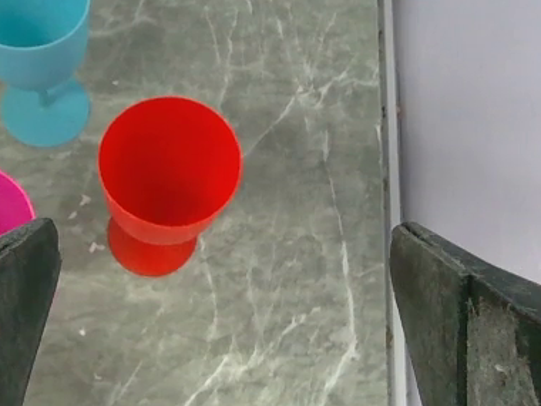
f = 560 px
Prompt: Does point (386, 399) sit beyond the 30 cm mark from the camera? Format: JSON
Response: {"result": true}

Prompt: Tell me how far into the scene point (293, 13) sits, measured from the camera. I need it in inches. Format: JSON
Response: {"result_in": 22.9}

